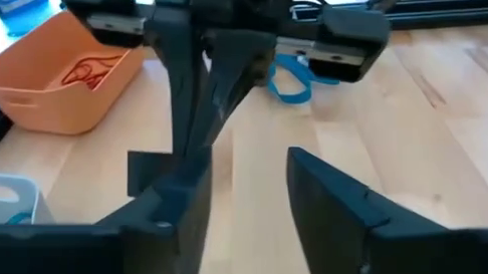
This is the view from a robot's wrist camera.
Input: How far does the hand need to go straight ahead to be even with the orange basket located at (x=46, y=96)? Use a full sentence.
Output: The axial distance from the jaws to the orange basket is 224 millimetres.
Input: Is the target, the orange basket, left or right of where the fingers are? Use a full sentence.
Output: The side of the gripper that the orange basket is on is the left.
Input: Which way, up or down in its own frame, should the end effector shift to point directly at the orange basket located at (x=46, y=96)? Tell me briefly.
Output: Move the gripper down.
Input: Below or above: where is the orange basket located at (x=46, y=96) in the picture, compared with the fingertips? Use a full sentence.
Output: In the picture, the orange basket located at (x=46, y=96) is above the fingertips.
